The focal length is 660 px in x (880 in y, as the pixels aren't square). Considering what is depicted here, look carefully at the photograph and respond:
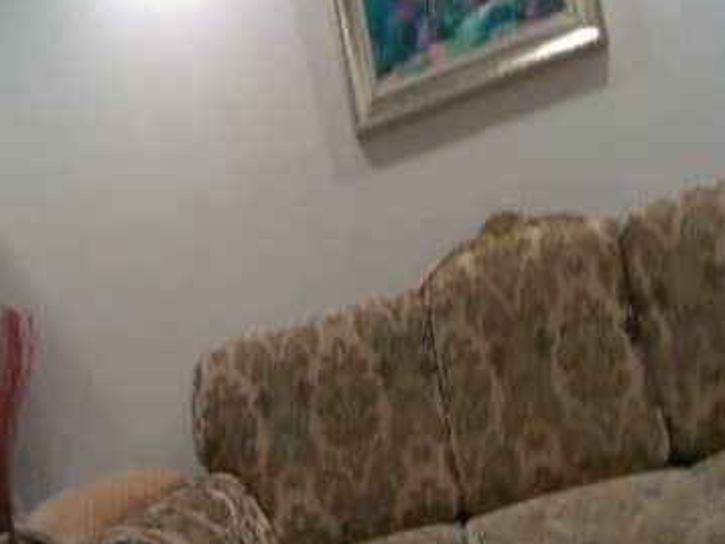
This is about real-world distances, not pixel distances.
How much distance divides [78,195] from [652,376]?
1893 mm

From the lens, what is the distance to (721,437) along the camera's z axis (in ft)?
5.737

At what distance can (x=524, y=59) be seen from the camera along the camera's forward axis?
7.281 ft

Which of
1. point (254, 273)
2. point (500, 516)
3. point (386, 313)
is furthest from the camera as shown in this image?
point (254, 273)

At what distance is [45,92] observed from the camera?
2.351m

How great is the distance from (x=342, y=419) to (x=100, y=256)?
3.416 feet

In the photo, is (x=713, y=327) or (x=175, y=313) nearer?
(x=713, y=327)

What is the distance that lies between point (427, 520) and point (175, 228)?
1.148 metres

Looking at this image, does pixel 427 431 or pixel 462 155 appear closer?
pixel 427 431

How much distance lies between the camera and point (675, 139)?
7.189 ft

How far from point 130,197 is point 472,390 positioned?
1.286 m

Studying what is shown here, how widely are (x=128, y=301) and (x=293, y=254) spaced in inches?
23.96

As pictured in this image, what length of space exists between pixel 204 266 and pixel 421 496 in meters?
0.967

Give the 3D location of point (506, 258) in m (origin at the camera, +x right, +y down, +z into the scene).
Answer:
(0.394, -0.023, 1.946)

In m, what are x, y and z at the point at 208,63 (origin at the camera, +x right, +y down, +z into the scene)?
(-0.544, -0.544, 2.307)

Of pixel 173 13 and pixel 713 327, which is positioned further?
pixel 173 13

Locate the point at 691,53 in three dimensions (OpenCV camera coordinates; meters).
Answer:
(0.975, -0.485, 2.205)

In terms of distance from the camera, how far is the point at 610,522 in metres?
1.408

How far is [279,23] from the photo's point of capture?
229.5cm

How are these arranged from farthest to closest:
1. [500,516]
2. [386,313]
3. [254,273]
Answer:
[254,273], [386,313], [500,516]

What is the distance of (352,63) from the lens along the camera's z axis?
226.1 centimetres

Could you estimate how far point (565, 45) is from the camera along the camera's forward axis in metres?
2.214

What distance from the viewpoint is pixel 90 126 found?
2.329 m
